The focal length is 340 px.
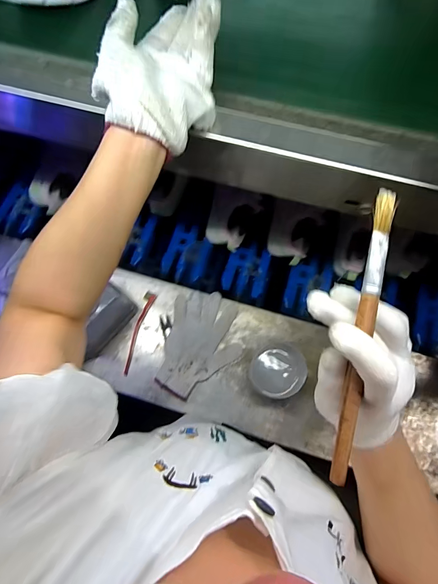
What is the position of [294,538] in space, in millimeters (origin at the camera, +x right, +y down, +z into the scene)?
(61, 197, 269)

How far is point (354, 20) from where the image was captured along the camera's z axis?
0.40 m

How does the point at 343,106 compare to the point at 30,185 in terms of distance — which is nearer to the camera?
the point at 343,106

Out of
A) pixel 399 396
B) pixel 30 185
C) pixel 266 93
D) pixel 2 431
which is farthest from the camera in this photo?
pixel 30 185

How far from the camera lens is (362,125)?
14.33 inches

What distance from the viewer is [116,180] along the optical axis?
0.30 meters

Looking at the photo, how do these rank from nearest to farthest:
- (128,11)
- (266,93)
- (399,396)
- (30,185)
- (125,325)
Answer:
(399,396)
(128,11)
(266,93)
(125,325)
(30,185)

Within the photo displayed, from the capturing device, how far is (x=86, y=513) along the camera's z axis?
0.20 meters

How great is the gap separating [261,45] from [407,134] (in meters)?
0.19

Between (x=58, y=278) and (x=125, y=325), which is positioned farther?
(x=125, y=325)

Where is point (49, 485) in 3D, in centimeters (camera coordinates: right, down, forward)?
(-10.1, 11.5, 20.0)

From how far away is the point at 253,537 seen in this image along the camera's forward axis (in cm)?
26.2

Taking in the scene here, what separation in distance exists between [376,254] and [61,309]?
0.903ft

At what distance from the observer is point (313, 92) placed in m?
0.39

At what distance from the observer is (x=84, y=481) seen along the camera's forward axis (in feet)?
0.72

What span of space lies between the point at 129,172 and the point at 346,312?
0.727ft

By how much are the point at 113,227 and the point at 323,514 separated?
1.072ft

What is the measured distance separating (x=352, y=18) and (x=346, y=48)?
51 millimetres

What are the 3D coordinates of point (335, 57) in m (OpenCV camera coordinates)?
(0.133, -0.269, 0.386)

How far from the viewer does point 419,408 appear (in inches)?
24.78

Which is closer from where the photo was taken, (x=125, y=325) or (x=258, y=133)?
(x=258, y=133)

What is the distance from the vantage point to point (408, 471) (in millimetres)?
298

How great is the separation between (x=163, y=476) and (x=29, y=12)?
0.58 meters
